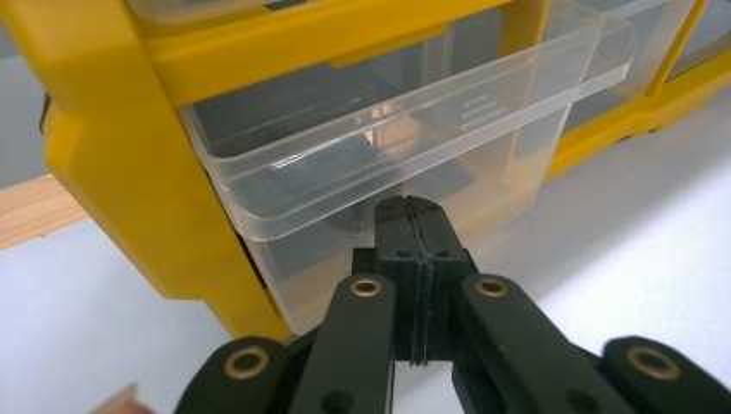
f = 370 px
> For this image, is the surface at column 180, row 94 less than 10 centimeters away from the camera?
Yes.
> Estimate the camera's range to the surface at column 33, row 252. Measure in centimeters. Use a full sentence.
In this image, the depth of the surface at column 33, row 252 is roughly 19.8 centimeters.
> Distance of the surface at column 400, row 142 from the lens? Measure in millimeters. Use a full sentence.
The z-distance from the camera to the surface at column 400, row 142 is 103 millimeters.
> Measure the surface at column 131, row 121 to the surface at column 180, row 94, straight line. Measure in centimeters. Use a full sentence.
Going straight from the surface at column 131, row 121 to the surface at column 180, row 94 covers 1.1 centimeters.
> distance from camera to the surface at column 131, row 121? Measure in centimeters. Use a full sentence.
Along the camera's viewing axis, the surface at column 131, row 121 is 7.1 centimeters out.
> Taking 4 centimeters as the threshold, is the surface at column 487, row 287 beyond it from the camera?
Yes.
